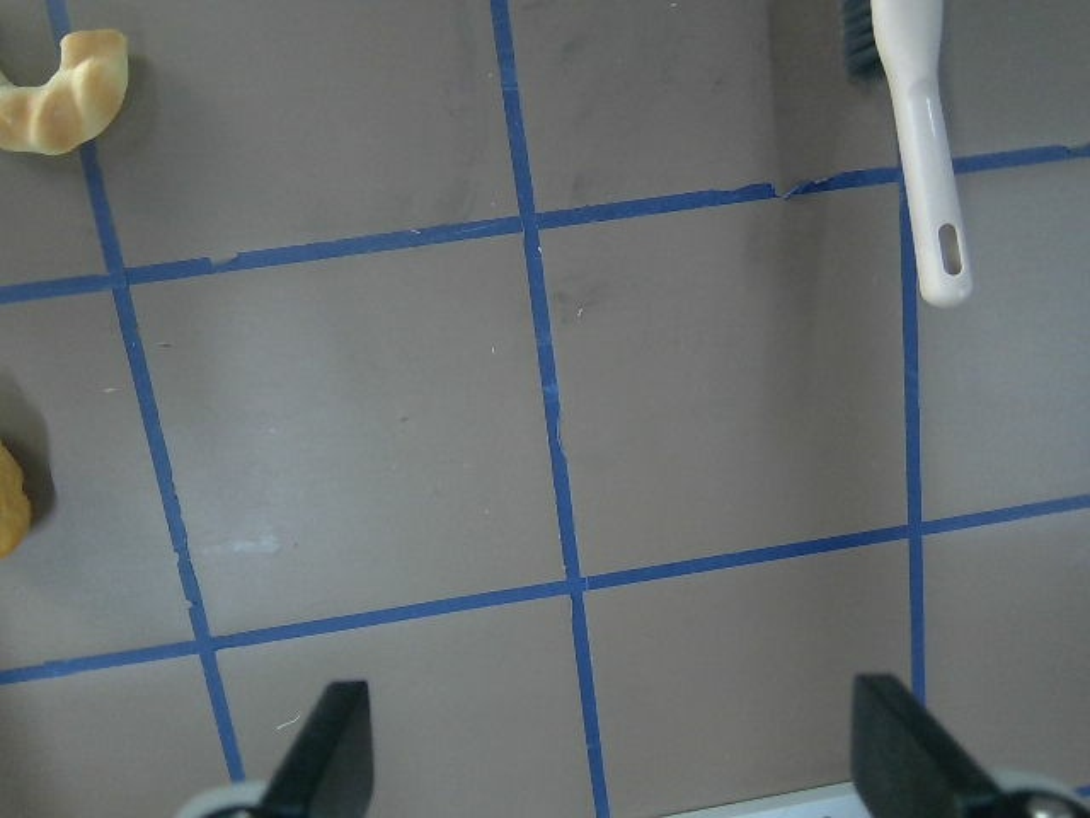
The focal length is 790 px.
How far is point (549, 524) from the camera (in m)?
0.517
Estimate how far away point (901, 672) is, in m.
0.567
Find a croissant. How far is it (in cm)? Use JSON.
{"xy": [67, 94], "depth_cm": 41.5}
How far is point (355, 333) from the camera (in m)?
0.480
